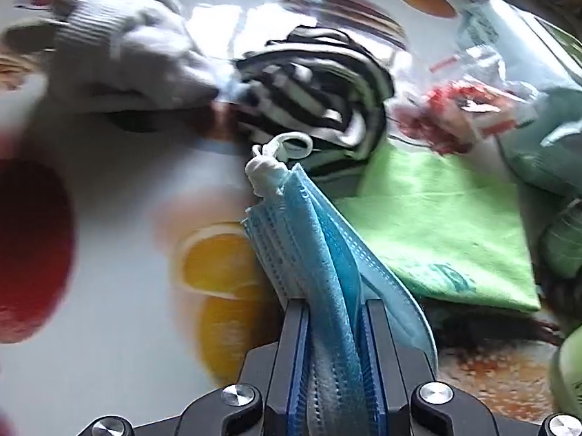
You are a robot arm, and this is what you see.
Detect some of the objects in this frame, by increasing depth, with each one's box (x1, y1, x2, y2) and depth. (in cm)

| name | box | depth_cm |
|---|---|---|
| striped sock | [236, 27, 394, 178] | 17.0 |
| green cloth | [335, 141, 539, 312] | 19.0 |
| red candy plastic bag | [387, 46, 537, 154] | 21.4 |

